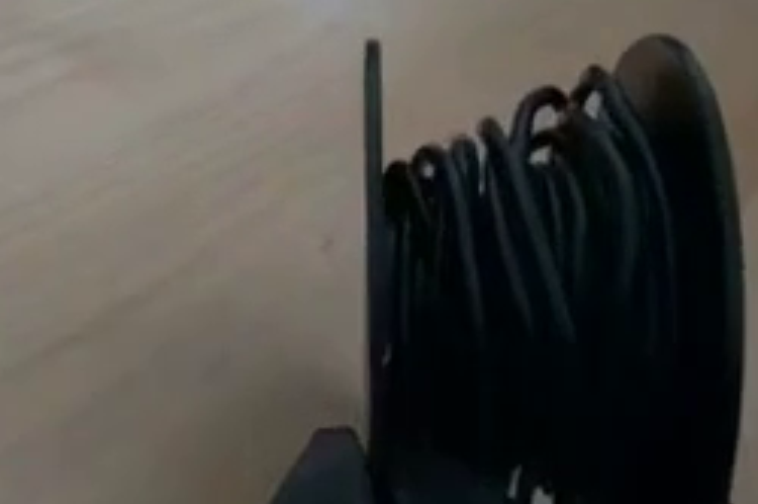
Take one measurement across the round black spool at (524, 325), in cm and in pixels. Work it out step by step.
Real size ≈ 4.0 cm
Endpoints: (367, 328), (740, 323)
Size in pixels = √((740 − 367)² + (328 − 323)²) = 373 px
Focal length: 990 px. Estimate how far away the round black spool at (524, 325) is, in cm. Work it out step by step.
Depth = focal length × real size ÷ size in pixels = 990 × 4.0 ÷ 373 = 10.6 cm
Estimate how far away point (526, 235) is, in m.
0.11
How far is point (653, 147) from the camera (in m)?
0.12
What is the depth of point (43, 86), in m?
0.18
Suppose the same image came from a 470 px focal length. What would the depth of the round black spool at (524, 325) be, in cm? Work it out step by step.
Depth = focal length × real size ÷ size in pixels = 470 × 4.0 ÷ 373 = 5.0 cm
